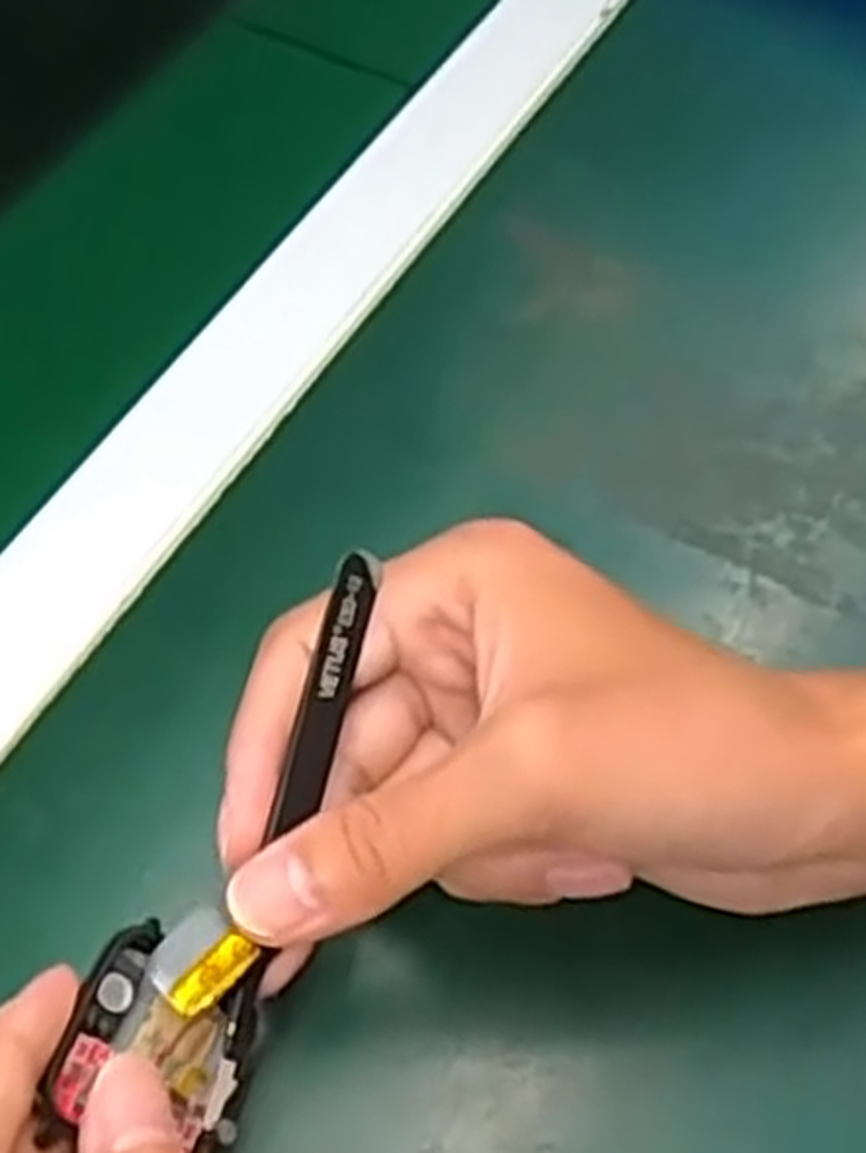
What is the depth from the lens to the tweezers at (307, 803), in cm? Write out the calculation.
Edges: (366, 557), (231, 1053)
Actual size across the line of sight ≈ 10.5 cm
Size in pixels = √((366 − 231)² + (1053 − 557)²) = 514 px
Focal length ≈ 1380 px
Depth = focal length × actual size / size in pixels = 1380 × 10.5 / 514 = 28.2 cm
